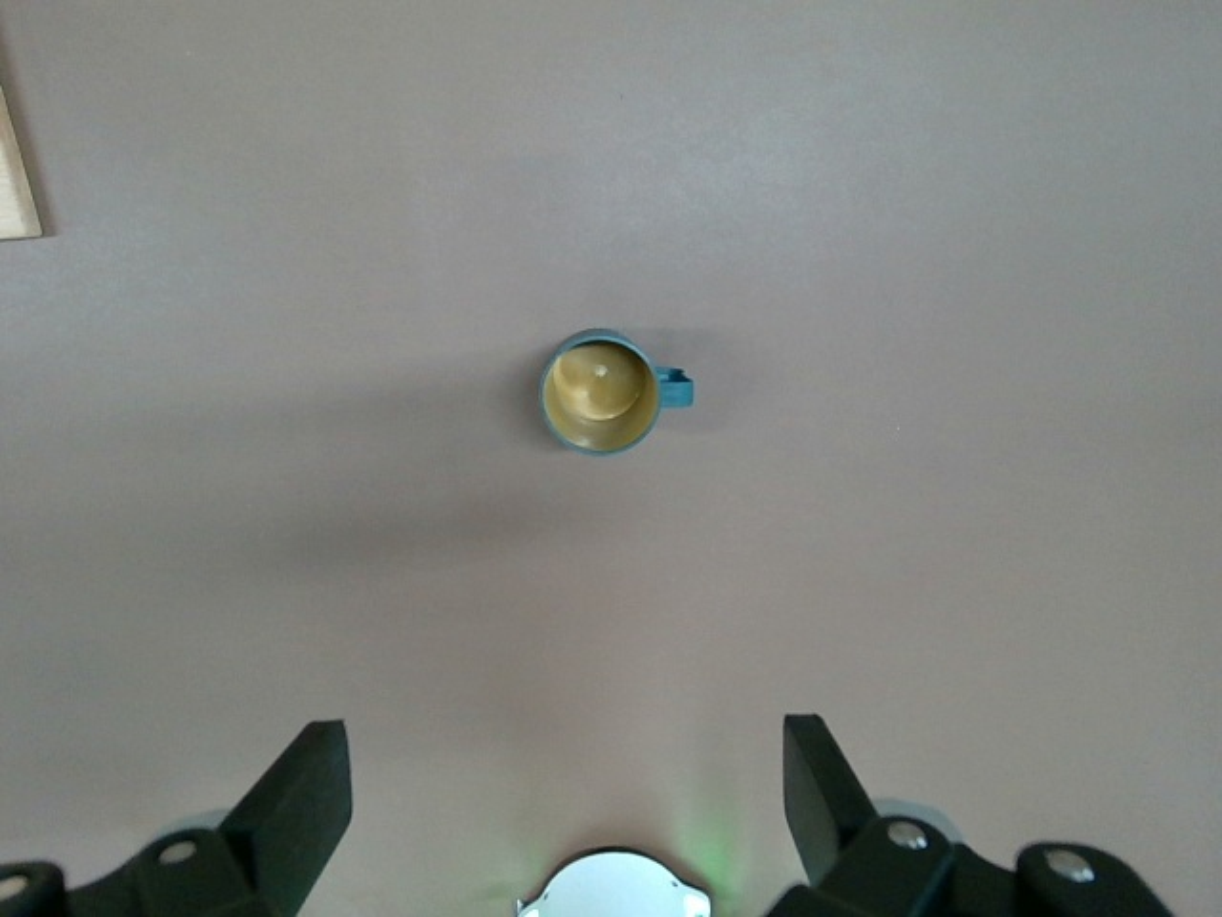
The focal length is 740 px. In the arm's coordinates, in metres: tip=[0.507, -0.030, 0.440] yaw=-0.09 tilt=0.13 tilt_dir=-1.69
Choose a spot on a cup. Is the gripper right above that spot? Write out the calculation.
Cup: pixel (604, 392)
Going straight down, the gripper lands at: (597, 401)
Gap right in the image ≈ 0.005 m
Gap up in the image ≈ 0.007 m
Image right, in the arm's axes = (cos(yaw), sin(yaw)) = (cos(-0.09), sin(-0.09)) = (0.996, -0.090)
Image up, in the arm's axes = (-sin(yaw), cos(yaw)) = (0.090, 0.996)
Move = gap right × image right + gap up × image up = 0.005 × (0.996, -0.090) + 0.007 × (0.090, 0.996) = (0.006, 0.007) m
New position = tip + move = (0.507, -0.030) + (0.006, 0.007) = (0.513, -0.023) m
Distance to move = √(0.006² + 0.007²) = 0.009 m
Lined up (within 0.02 m)? 0.009 < 0.02, so yes
